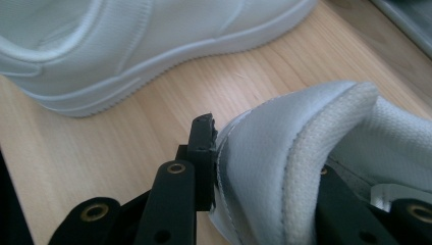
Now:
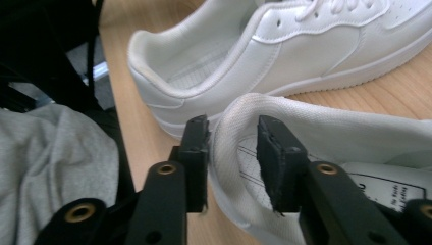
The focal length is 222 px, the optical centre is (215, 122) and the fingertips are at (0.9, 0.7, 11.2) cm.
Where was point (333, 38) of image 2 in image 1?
out of view
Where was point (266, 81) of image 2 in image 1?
[148, 41]
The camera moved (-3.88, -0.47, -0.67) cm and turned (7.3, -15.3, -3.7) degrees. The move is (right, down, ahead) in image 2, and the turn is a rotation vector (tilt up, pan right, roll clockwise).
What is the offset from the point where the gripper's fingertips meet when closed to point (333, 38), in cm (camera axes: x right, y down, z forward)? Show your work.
Same point in image 1: out of view, so can't triangulate
Estimated depth ≈ 15.7 cm
Right of the camera = (x − centre x) × depth / focal length = (333 − 215) × 15.7 / 222 = 8.3 cm
Down from the camera = (y − centre y) × depth / focal length = (38 − 122) × 15.7 / 222 = -5.9 cm
Offset = (right, down, depth) − fingertips = (8.3, -5.9, 15.7) − (0.9, 0.7, 11.2) = (7.4, -6.6, 4.5) cm
Between the fingers? no
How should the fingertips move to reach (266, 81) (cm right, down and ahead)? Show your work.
Same point in image 1: (148, 41)
Lens distortion: small
Without the rotation = (148, 41) rotated by (-7.3, 15.3, 3.7) degrees = (215, 72)
Parallax in x = 215 − 266 = -51 px
Pixels from centre = 215 − 215 = 0 px
Depth = (focal length × move right − pixels from centre × move ahead) / parallax = (222 × (-3.88) − 0 × (-0.67)) / (-51) = (-861.36 − 0) / (-51) = -861.36 / (-51) = 16.9 cm
Right of the camera = (x − centre x) × depth / focal length = (266 − 215) × 16.9 / 222 = 3.9 cm
Down from the camera = (y − centre y) × depth / focal length = (81 − 122) × 16.9 / 222 = -3.1 cm
Offset = (right, down, depth) − fingertips = (3.9, -3.1, 16.9) − (0.9, 0.7, 11.2) = (3.0, -3.8, 5.7) cm
Between the fingers? no
